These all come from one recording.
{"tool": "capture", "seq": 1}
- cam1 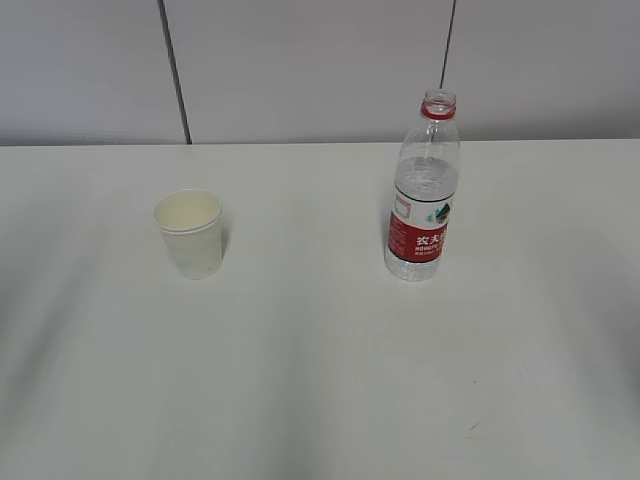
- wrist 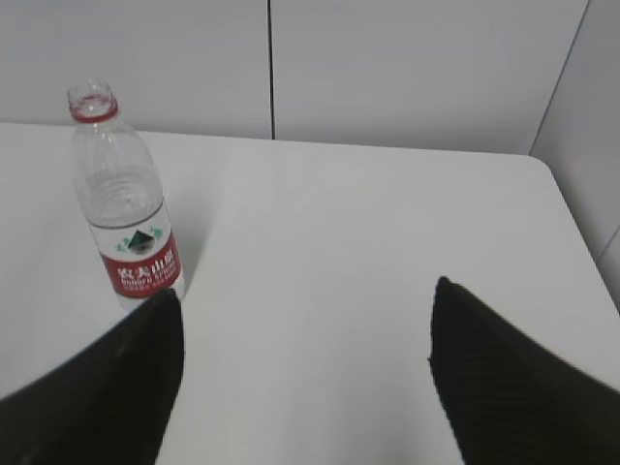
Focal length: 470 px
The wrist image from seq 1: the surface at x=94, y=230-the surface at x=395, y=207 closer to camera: The surface at x=94, y=230.
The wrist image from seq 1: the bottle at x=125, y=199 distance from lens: 14.6 in.
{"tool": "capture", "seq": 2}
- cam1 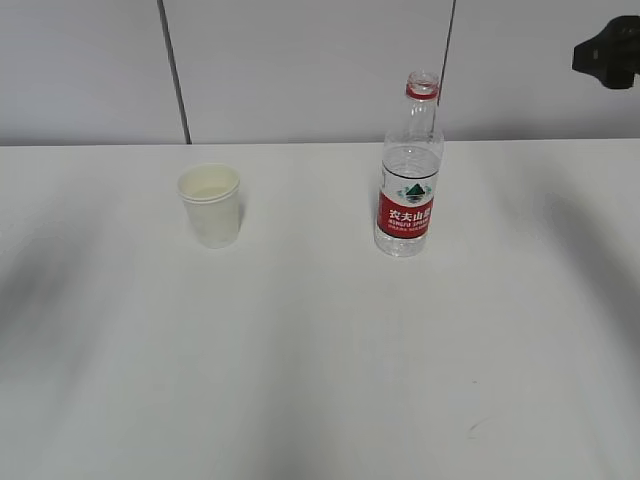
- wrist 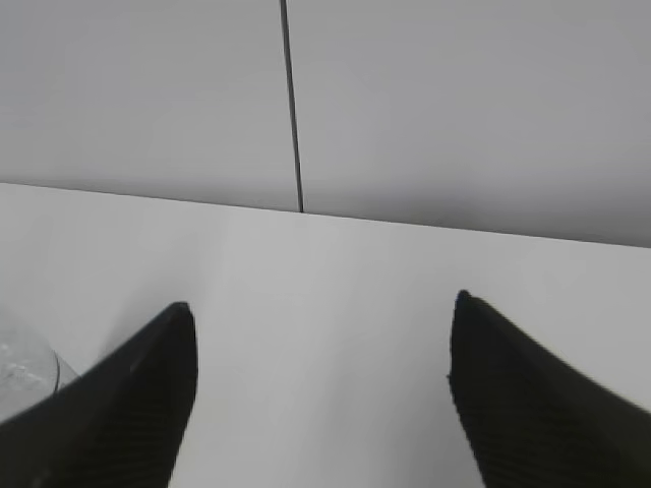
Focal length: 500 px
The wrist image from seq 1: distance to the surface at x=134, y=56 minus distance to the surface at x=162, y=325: 20.7 in.
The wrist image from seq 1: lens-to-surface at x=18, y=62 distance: 25.3 in.
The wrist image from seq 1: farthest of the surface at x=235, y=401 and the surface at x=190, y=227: The surface at x=190, y=227.
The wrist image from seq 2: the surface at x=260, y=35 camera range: 14.4 in.
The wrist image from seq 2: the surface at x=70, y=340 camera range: 15.4 in.
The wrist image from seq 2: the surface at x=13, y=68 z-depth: 16.4 in.
